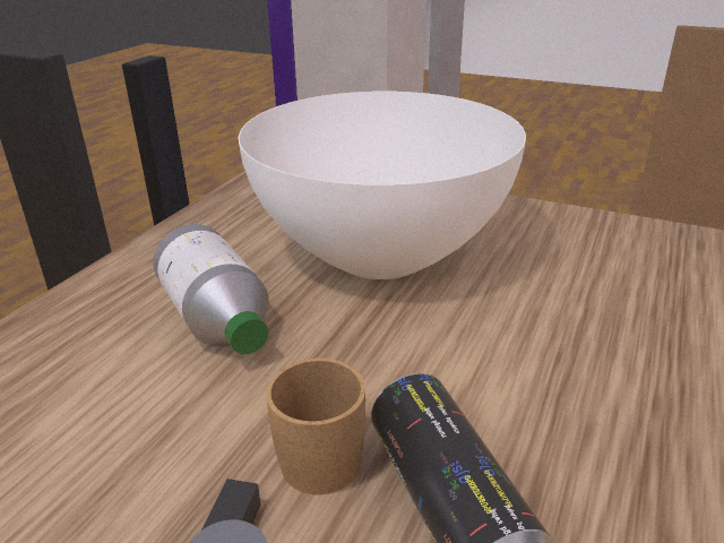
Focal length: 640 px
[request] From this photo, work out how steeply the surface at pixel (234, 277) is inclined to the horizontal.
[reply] 37 deg
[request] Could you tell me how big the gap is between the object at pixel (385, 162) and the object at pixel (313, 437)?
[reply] 5.0 inches
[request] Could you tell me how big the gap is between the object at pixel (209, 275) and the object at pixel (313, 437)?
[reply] 3.1 inches
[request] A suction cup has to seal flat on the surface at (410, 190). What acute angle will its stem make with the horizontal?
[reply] 3 deg
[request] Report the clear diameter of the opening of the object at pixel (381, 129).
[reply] 10.1 inches
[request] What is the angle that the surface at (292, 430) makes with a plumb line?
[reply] 0 deg
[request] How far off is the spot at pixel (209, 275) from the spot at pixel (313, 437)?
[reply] 7.2 inches
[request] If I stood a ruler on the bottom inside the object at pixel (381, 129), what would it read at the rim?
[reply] 5.0 inches
